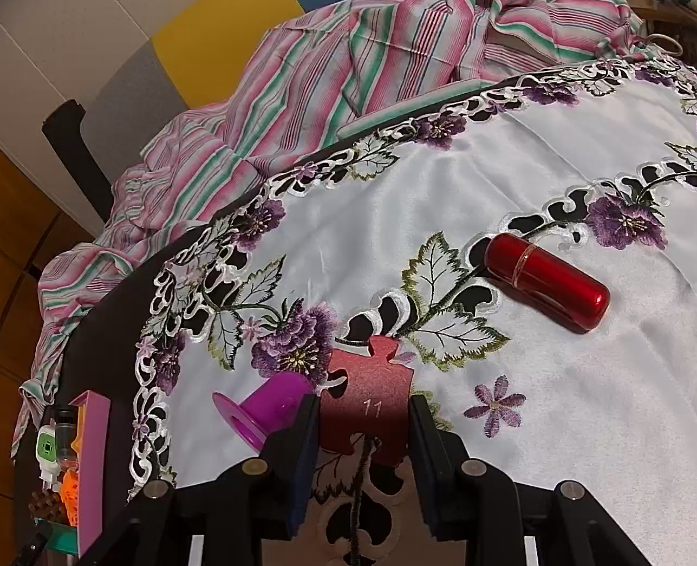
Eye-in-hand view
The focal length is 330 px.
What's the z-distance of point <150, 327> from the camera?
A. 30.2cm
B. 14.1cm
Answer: A
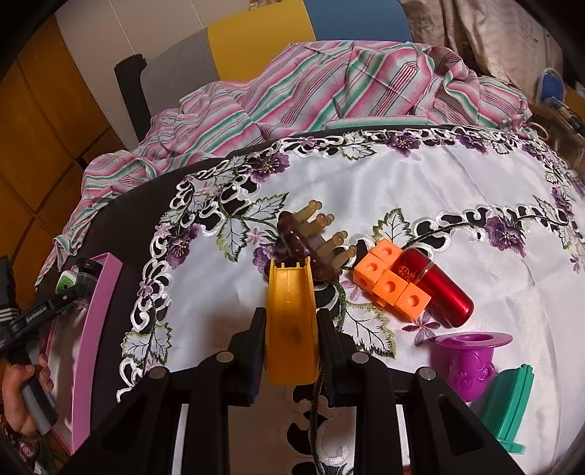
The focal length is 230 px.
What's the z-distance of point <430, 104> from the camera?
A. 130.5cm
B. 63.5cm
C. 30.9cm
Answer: C
